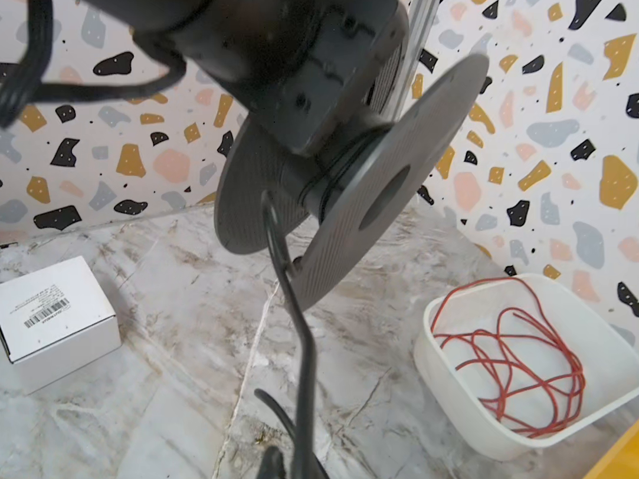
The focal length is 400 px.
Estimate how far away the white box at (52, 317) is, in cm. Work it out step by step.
Actual span ≈ 10.2 cm
Endpoints: (30, 273), (77, 368)
Span in pixels = √((77 − 30)² + (368 − 273)²) = 106 px
Distance from the camera = focal length × actual span / span in pixels = 400 × 10.2 / 106 = 38.5 cm
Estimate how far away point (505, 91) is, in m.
0.586
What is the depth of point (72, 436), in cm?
35.1
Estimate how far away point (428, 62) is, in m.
0.684
